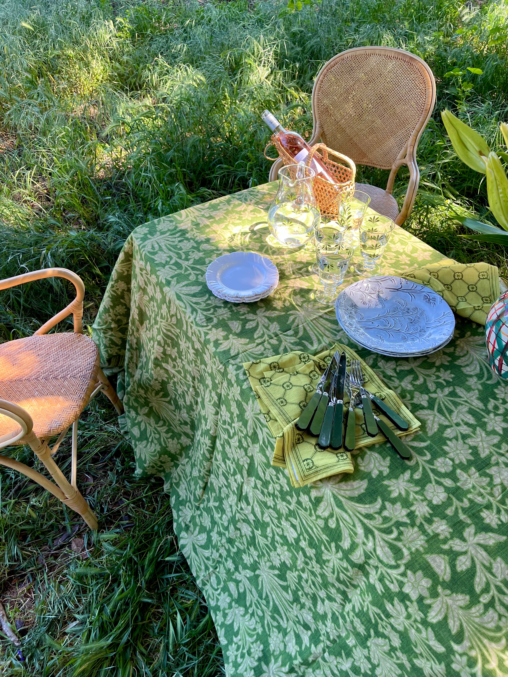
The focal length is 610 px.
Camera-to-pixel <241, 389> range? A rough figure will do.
Somewhere near 4ft.
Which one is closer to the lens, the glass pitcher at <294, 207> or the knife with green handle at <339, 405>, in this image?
The nearer one is the knife with green handle.
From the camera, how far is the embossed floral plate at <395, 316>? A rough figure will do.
It's roughly 4ft from the lens.
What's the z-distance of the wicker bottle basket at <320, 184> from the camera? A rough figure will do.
I'd estimate 5ft.
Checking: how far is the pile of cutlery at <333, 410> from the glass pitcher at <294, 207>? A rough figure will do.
About 2ft.
